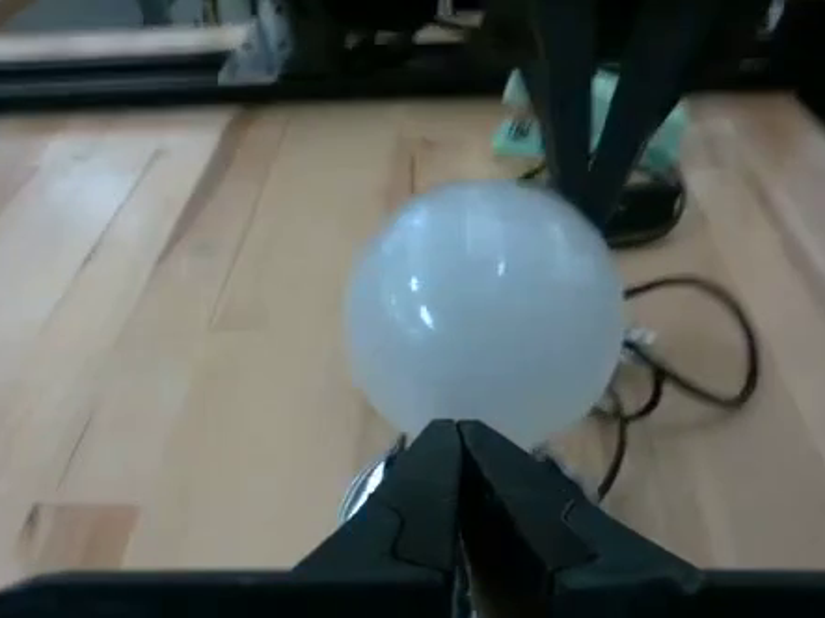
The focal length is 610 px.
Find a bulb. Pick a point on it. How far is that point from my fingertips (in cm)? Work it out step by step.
Where the fingertips would meet: pixel (458, 445), depth ≈ 11.0 cm
Bulb: pixel (485, 291), depth ≈ 12.2 cm
Ahead = object depth - fingertip depth = 12.2 - 11.0 = 1.2 cm
Right of the fingertips ≈ 0.7 cm
Down from the fingertips ≈ -2.9 cm
Straight-line distance = √(ahead² + right² + down²) = √(1.2² + 0.7² + (-2.9)²) = 3.2 cm
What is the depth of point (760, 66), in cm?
44.5
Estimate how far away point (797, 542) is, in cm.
21.9
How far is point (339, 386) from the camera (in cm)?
28.1
